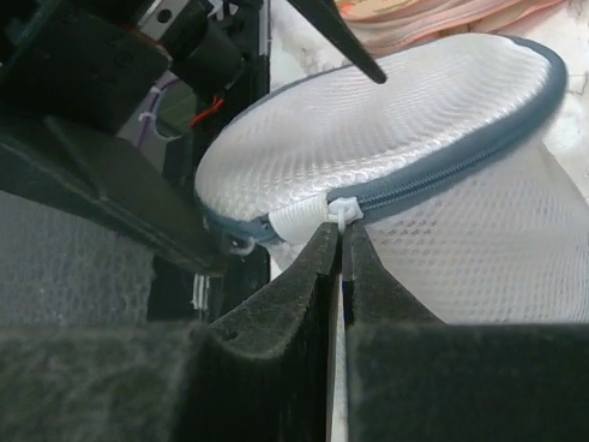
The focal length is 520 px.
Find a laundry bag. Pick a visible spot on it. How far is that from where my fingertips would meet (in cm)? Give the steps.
Where the fingertips would meet: pixel (340, 232), depth ≈ 14.9 cm
Laundry bag: pixel (412, 157), depth ≈ 14.9 cm
Forward = object depth − fingertip depth = 14.9 − 14.9 = 0.0 cm
Right of the fingertips ≈ 2.0 cm
Down from the fingertips ≈ -2.1 cm
Distance = √(forward² + right² + down²) = √(0.0² + 2.0² + (-2.1)²) = 2.9 cm
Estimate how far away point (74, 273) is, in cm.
51.3
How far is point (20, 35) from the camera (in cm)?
16.2
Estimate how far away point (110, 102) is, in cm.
19.1
